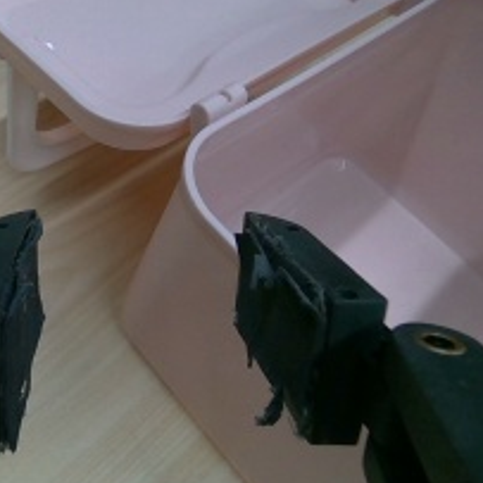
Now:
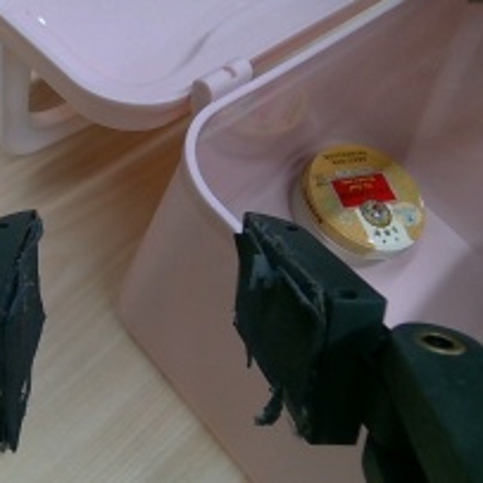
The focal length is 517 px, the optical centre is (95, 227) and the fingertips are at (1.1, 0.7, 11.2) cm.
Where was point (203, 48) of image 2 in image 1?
[202, 72]
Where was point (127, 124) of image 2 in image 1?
[128, 144]
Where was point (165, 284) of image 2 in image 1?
[166, 295]
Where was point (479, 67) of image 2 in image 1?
[467, 92]
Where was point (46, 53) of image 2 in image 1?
[52, 75]
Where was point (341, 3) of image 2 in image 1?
[334, 29]
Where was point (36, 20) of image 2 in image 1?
[44, 44]
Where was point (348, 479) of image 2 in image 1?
out of view
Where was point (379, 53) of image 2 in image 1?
[369, 78]
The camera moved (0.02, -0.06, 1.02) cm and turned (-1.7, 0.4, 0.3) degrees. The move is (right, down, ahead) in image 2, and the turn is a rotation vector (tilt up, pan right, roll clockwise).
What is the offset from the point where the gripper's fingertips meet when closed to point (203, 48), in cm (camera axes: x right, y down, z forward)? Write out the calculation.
In image 1: (202, 72)
Lens distortion: small
Without the rotation = (202, 72) rotated by (1.7, -0.4, -0.3) degrees = (198, 55)
Shift in y = 55 - 48 = 7 px, too small to triangulate
Depth by eye ≈ 20.2 cm
Right of the camera = (x - centre x) × depth / focal length = (203 - 95) × 20.2 / 517 = 4.2 cm
Down from the camera = (y - centre y) × depth / focal length = (48 - 227) × 20.2 / 517 = -7.0 cm
From the fingertips = (right, down, depth) - fingertips = (4.2, -7.0, 20.2) - (1.1, 0.7, 11.2) = (3.1, -7.7, 9.0) cm
Is that point where the fingertips would close? no
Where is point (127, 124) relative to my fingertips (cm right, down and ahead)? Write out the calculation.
In image 1: (128, 144)
Lens distortion: small
Without the rotation = (128, 144) rotated by (1.7, -0.4, -0.3) degrees = (124, 128)
Shift in y = 128 - 124 = 4 px, too small to triangulate
Depth by eye ≈ 17.6 cm
Right of the camera = (x - centre x) × depth / focal length = (127 - 95) × 17.6 / 517 = 1.1 cm
Down from the camera = (y - centre y) × depth / focal length = (124 - 227) × 17.6 / 517 = -3.5 cm
From the fingertips = (right, down, depth) - fingertips = (1.1, -3.5, 17.6) - (1.1, 0.7, 11.2) = (0.0, -4.2, 6.4) cm
Is that point where the fingertips would close? no
